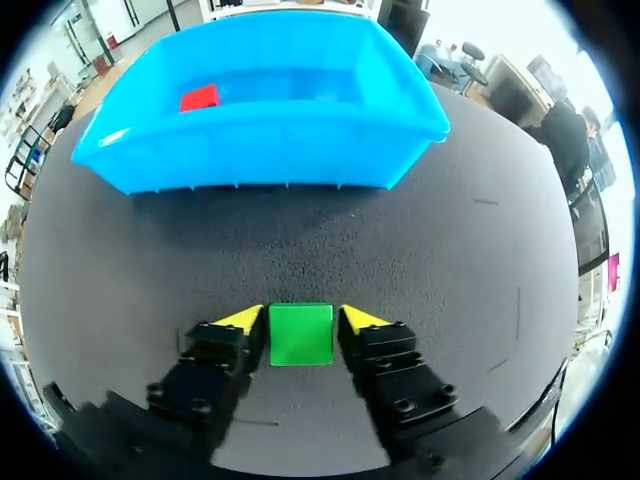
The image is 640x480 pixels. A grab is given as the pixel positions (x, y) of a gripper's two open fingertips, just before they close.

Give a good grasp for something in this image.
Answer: [[253, 328], [346, 327]]

